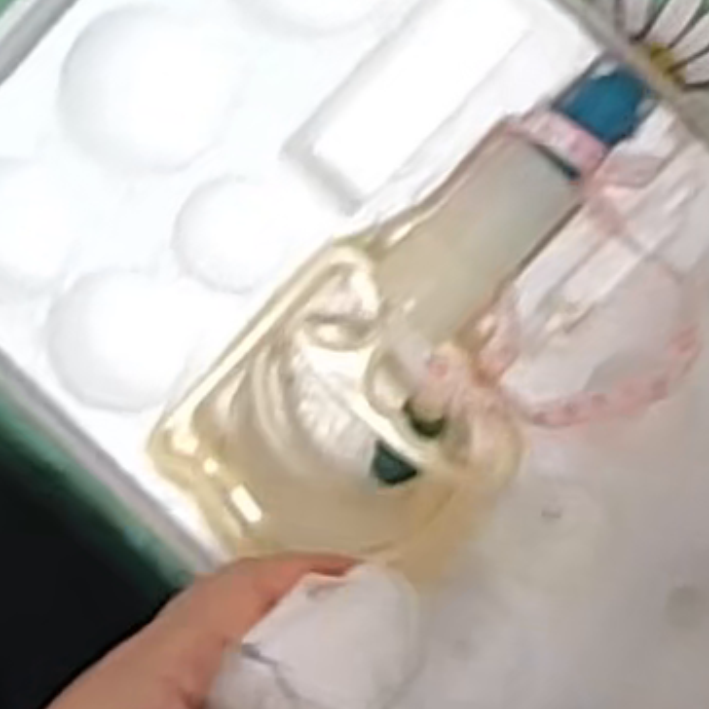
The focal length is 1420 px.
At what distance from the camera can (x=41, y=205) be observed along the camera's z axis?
48.3cm

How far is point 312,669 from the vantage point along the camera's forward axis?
38.1 cm

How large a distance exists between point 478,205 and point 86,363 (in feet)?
0.469

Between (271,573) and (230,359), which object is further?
(230,359)

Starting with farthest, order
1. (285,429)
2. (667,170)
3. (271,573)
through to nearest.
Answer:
1. (285,429)
2. (667,170)
3. (271,573)

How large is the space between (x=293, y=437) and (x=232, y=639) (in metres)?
0.147

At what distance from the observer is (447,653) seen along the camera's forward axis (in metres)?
0.506

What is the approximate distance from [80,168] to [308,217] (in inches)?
3.11

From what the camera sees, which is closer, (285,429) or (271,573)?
(271,573)

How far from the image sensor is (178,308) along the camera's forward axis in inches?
18.87

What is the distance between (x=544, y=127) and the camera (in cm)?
43.7

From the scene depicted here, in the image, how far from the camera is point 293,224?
49.6cm

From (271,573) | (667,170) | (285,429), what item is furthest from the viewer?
(285,429)

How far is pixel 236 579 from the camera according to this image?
38.7 centimetres

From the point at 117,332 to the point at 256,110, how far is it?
88 millimetres

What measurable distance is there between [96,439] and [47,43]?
13.3cm

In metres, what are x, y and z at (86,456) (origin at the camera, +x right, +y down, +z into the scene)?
(-0.089, 0.034, 0.478)

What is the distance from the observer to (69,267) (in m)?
0.484

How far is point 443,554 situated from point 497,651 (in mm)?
51

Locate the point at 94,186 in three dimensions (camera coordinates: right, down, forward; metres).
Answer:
(-0.088, -0.057, 0.482)

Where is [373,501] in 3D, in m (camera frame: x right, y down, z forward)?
(0.007, 0.052, 0.508)

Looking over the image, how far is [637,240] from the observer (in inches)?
18.54
